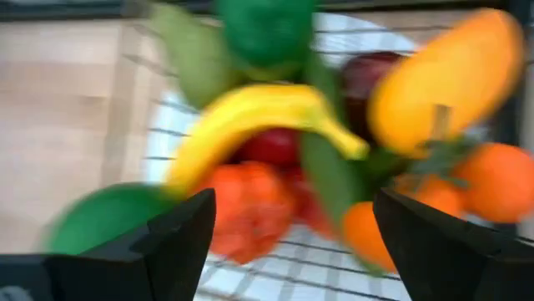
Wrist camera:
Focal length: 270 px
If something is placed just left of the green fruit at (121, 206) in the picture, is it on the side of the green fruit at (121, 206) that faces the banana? No
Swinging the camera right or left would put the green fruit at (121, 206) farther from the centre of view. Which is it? Right
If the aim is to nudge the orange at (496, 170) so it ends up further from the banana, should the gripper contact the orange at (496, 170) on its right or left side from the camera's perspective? Left
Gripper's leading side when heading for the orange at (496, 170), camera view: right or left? Right
